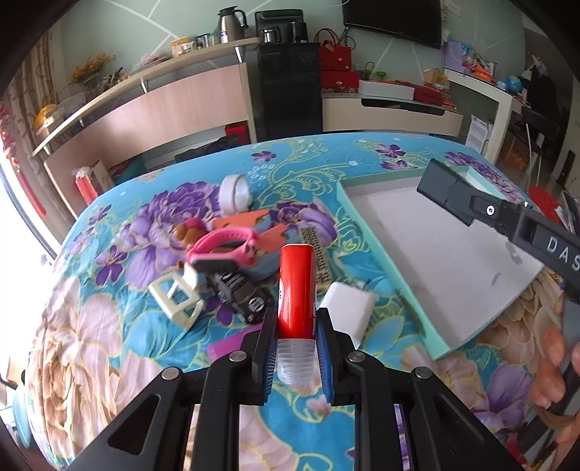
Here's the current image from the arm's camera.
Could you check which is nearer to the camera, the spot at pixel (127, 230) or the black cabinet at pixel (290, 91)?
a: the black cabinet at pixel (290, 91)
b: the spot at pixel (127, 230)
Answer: b
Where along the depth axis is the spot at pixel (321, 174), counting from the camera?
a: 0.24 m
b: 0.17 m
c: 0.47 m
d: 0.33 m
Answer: d
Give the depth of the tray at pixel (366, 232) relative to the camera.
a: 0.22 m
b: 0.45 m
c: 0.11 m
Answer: a
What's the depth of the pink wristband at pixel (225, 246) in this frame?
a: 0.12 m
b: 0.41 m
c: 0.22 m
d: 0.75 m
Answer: c
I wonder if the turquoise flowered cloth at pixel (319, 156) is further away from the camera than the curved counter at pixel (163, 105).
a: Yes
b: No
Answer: b
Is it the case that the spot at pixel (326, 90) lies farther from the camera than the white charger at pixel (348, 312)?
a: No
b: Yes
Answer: b
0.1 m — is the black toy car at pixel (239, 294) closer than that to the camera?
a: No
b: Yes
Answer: a
